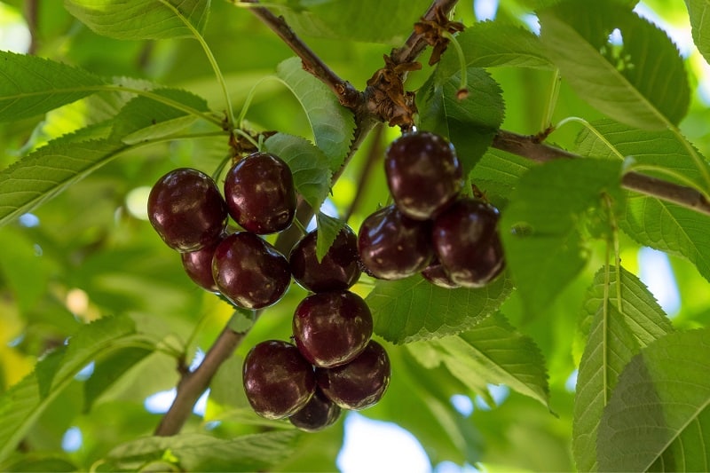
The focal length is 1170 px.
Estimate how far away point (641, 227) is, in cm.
39.4
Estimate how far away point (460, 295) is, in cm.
36.0
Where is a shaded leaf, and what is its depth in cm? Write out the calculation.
Location: (610, 351)
Opposite edges: (578, 469), (633, 275)
Size in the image = √((633 − 578)² + (469 − 275)²) = 202 px
Physical size ≈ 6.3 cm
Distance = focal length × physical size ÷ size in the image = 1170 × 6.3 ÷ 202 = 36.5 cm
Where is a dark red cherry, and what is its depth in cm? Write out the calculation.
Location: (469, 242)
Opposite edges: (461, 199), (477, 287)
Size in the image = √((477 − 461)² + (287 − 199)²) = 89 px
Physical size ≈ 2.3 cm
Distance = focal length × physical size ÷ size in the image = 1170 × 2.3 ÷ 89 = 30.2 cm
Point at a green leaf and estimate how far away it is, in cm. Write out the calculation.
Location: (207, 453)
Opposite edges: (107, 456), (292, 449)
Size in the image = √((292 − 107)² + (456 − 449)²) = 185 px
Physical size ≈ 7.1 cm
Distance = focal length × physical size ÷ size in the image = 1170 × 7.1 ÷ 185 = 44.9 cm
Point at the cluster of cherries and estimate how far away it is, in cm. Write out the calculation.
Location: (265, 280)
Opposite edges: (191, 169), (358, 408)
Size in the image = √((358 − 191)² + (408 − 169)²) = 292 px
Physical size ≈ 8.8 cm
Distance = focal length × physical size ÷ size in the image = 1170 × 8.8 ÷ 292 = 35.3 cm
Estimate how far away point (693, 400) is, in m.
0.347
